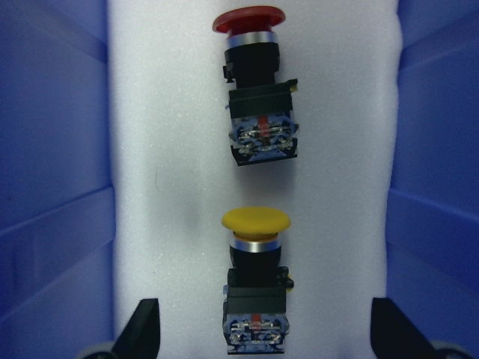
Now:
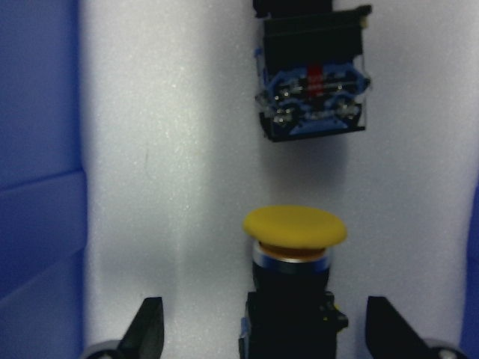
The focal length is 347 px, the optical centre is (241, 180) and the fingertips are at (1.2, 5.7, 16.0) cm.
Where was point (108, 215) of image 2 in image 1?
[130, 216]
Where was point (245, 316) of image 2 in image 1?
[226, 284]
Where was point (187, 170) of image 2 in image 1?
[184, 183]
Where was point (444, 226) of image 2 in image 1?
[368, 218]
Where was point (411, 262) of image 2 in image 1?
[345, 244]
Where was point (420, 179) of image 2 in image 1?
[347, 186]
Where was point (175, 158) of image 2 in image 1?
[176, 175]
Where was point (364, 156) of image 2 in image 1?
[307, 171]
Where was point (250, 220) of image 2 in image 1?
[226, 217]
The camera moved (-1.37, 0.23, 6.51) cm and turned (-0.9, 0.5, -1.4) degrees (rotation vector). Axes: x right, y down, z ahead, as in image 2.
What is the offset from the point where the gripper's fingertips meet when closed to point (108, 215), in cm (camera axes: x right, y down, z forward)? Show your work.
Same point in image 1: (130, 216)
Lens distortion: small
Without the rotation = (130, 216) rotated by (0.9, -0.5, 1.4) degrees = (126, 208)
Shift in x = 126 - 108 = 18 px
Pixels from centre = 126 - 241 = -115 px
Depth = (focal length * move right - pixels from centre * move ahead) / shift = (347 * (-1.37) - (-115) * 6.51) / 18 = (-475.39 - (-748.65)) / 18 = 273.26 / 18 = 15.2 cm
Right of the camera = (x - centre x) * depth / focal length = (108 - 241) * 15.2 / 347 = -5.8 cm
Down from the camera = (y - centre y) * depth / focal length = (215 - 180) * 15.2 / 347 = 1.5 cm
Offset = (right, down, depth) - fingertips = (-5.8, 1.5, 15.2) - (1.2, 5.7, 16.0) = (-7.0, -4.2, -0.8) cm
Between the fingers? no
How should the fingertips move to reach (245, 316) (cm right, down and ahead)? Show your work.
Same point in image 1: (226, 284)
Lens distortion: small
Without the rotation = (226, 284) rotated by (0.9, -0.5, 1.4) degrees = (221, 278)
Shift in y = 278 - 316 = -38 px
Pixels from centre = 278 - 180 = 98 px
Depth = (focal length * move down - pixels from centre * move ahead) / shift = (347 * 0.23 - 98 * 6.51) / (-38) = (79.81 - 637.98) / (-38) = -558.17 / (-38) = 14.7 cm
Right of the camera = (x - centre x) * depth / focal length = (245 - 241) * 14.7 / 347 = 0.2 cm
Down from the camera = (y - centre y) * depth / focal length = (316 - 180) * 14.7 / 347 = 5.8 cm
Offset = (right, down, depth) - fingertips = (0.2, 5.8, 14.7) - (1.2, 5.7, 16.0) = (-1.0, 0.1, -1.3) cm
Between the fingers? yes
